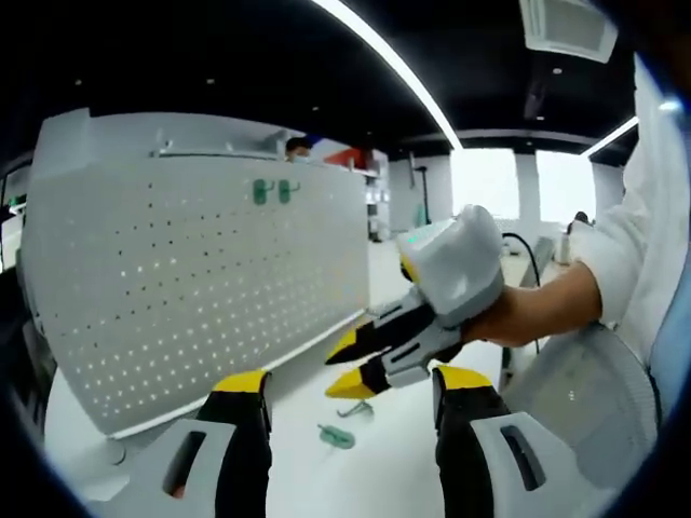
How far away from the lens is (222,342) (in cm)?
30.7

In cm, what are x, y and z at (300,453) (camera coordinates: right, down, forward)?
(-5.8, 23.1, 20.4)

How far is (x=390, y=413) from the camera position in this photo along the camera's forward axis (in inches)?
10.56

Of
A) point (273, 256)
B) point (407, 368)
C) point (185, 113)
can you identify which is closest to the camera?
point (407, 368)

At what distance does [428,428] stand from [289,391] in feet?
0.726

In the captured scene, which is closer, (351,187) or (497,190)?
(351,187)

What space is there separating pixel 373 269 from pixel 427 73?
2.928 m

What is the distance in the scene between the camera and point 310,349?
0.456 m

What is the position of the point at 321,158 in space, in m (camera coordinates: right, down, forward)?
(-0.475, -1.865, 3.718)

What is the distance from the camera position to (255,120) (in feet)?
8.653

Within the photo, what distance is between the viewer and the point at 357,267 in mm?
588

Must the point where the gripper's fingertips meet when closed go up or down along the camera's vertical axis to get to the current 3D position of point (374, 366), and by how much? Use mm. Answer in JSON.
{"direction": "down", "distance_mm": 35}

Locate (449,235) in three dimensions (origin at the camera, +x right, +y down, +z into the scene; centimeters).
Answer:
(6.4, -1.8, 13.5)

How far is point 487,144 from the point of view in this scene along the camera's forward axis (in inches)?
158.93

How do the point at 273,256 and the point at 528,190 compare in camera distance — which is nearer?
the point at 273,256

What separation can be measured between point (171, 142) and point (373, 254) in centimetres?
209.2

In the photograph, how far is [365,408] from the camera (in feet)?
0.930

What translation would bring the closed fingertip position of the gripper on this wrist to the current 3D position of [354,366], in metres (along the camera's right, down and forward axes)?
(0.014, 0.136, 0.266)

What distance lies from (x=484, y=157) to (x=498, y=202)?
1114 mm

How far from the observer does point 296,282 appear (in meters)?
0.425

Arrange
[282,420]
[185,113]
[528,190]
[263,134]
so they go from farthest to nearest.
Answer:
[528,190]
[263,134]
[185,113]
[282,420]

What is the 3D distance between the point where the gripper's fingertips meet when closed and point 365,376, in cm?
6.8

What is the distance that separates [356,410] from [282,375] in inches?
6.18

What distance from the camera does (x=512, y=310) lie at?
0.145 metres

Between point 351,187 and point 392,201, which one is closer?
point 351,187

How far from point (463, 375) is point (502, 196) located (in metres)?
5.546

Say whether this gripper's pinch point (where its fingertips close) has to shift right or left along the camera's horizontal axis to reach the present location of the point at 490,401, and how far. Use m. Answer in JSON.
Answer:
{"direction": "right", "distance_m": 0.057}
